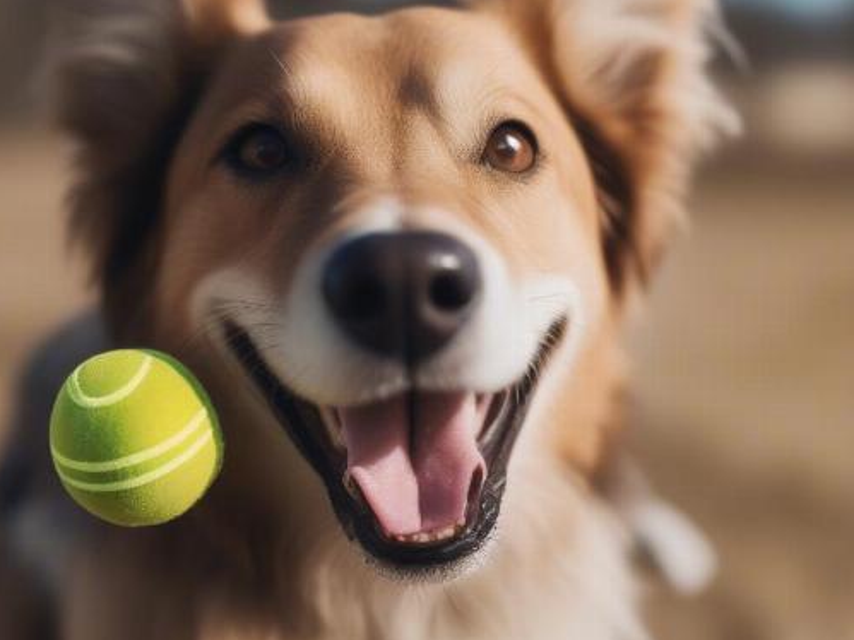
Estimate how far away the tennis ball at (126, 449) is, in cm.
83.3
